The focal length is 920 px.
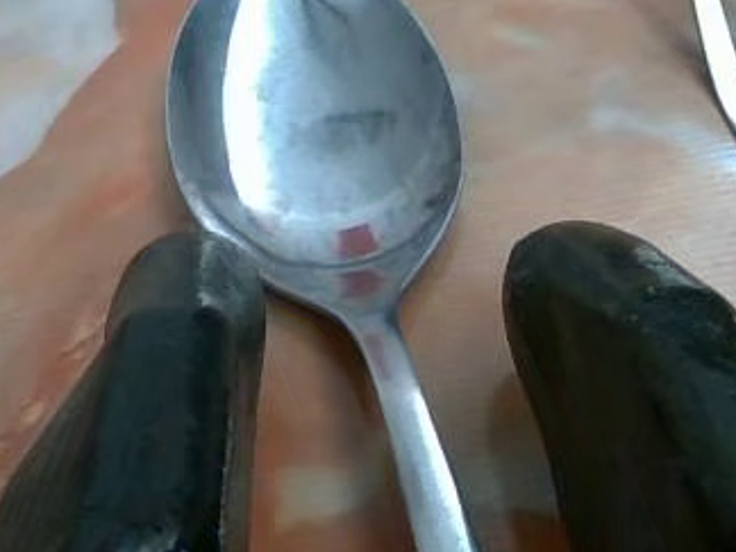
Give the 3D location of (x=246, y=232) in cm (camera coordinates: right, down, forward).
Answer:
(-1.8, -0.6, 13.2)

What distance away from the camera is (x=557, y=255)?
10.5cm

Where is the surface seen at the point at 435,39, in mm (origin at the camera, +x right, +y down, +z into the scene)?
(11, -40, 158)

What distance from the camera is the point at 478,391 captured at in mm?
113

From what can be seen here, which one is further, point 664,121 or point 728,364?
point 664,121

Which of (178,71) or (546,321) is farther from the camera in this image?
(178,71)

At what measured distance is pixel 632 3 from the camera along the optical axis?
0.526ft

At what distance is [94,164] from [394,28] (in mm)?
53

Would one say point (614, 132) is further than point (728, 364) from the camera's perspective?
Yes

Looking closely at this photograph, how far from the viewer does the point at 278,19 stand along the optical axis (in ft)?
0.46

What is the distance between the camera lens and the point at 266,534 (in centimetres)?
10.5

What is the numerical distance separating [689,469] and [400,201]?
7.3cm

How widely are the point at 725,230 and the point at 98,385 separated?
0.09m

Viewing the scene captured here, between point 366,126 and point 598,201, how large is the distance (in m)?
0.04

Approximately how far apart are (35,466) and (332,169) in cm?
7.1

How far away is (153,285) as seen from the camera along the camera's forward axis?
97 mm

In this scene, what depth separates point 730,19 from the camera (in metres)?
0.15

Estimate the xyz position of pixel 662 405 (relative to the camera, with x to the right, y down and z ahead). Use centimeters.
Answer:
(2.3, 1.0, 7.3)

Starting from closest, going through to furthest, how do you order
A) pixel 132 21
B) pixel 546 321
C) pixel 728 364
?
pixel 728 364 → pixel 546 321 → pixel 132 21

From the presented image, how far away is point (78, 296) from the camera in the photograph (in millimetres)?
130

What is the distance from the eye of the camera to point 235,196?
0.439 ft

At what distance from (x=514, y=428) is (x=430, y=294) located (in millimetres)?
23

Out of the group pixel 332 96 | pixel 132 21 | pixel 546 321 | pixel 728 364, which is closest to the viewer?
pixel 728 364
